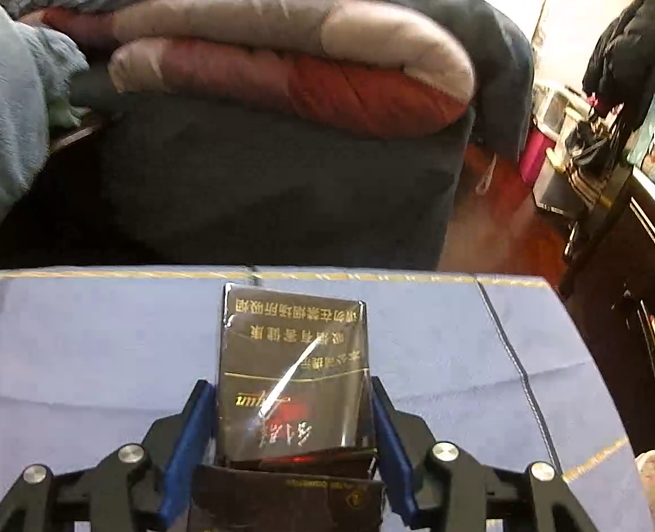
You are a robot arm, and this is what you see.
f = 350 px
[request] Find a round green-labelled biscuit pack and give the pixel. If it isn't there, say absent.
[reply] absent
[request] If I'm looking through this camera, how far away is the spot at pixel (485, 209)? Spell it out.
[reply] One hundred fifty-five centimetres.
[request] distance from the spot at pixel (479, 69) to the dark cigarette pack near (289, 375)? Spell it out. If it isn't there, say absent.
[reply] Thirty-nine centimetres.
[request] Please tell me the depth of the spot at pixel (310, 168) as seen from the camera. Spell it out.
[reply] Forty-two centimetres.
